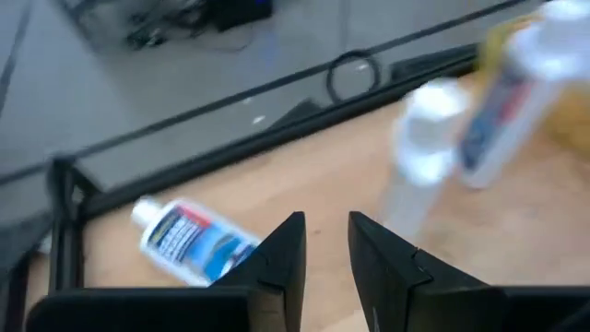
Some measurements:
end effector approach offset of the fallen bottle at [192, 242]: 0.142 meters
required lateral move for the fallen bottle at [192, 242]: left
